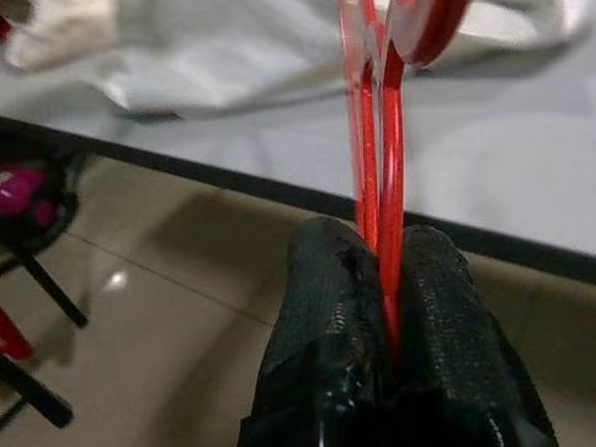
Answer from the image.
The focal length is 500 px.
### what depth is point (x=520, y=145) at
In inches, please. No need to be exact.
~9 inches

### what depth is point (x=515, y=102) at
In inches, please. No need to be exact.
~10 inches

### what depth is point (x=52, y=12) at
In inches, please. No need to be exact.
~18 inches

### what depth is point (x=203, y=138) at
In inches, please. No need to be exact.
~11 inches

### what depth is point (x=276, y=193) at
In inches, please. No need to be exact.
~10 inches

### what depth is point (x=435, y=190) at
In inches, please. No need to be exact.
~8 inches

